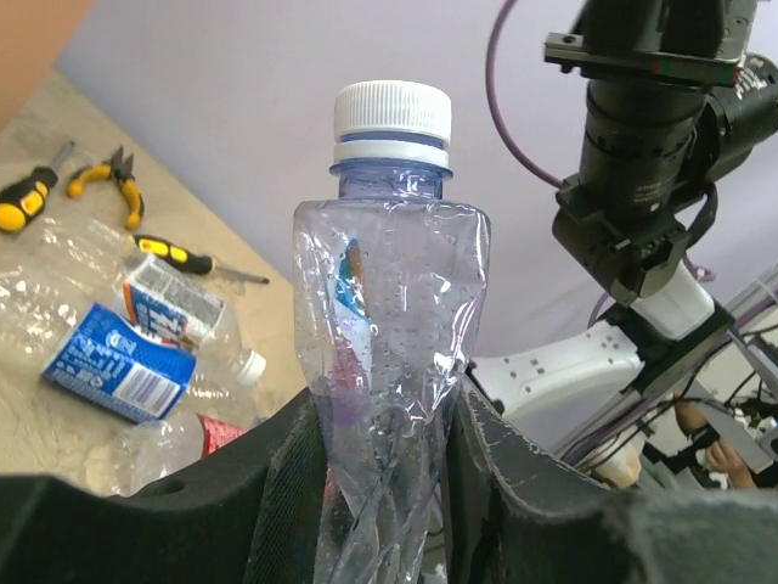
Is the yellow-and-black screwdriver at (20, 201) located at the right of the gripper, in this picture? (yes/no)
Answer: No.
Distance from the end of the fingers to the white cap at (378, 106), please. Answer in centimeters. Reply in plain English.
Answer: The separation between the fingertips and the white cap at (378, 106) measures 7.4 cm.
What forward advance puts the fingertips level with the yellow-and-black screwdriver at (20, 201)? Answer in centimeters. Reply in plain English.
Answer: The approach depth from the fingertips to the yellow-and-black screwdriver at (20, 201) is about 24.1 cm.
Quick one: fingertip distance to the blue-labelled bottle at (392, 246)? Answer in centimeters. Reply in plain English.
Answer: The blue-labelled bottle lies roughly 4.9 cm from the fingertips.
